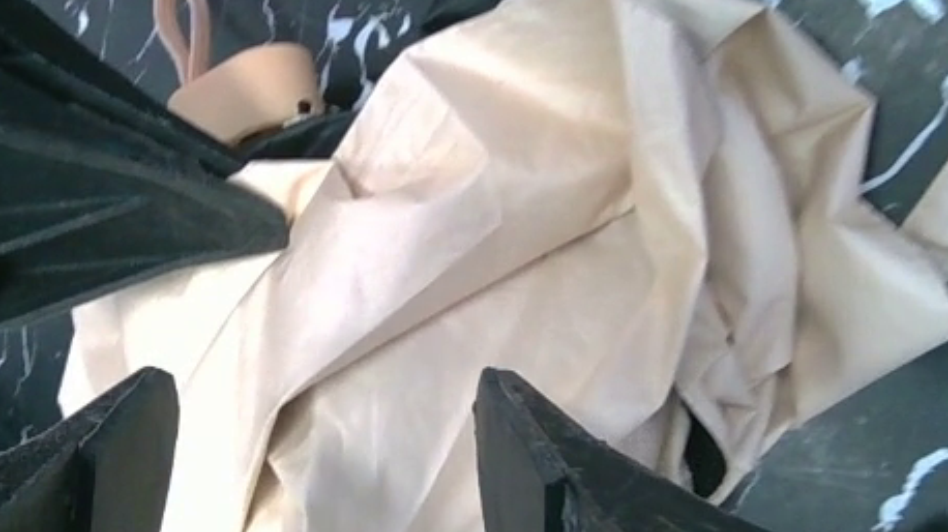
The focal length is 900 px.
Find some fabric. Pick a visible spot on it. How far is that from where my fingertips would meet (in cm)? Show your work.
Where the fingertips would meet: at (320, 386), depth ≈ 14.9 cm
Fabric: at (582, 218), depth ≈ 19.2 cm
Forward = object depth - fingertip depth = 19.2 - 14.9 = 4.3 cm
Right of the fingertips ≈ 5.4 cm
Down from the fingertips ≈ -3.1 cm
Distance = √(forward² + right² + down²) = √(4.3² + 5.4² + (-3.1)²) = 7.6 cm
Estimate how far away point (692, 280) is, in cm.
17.7
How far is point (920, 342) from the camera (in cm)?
17.9
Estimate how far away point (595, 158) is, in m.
0.189
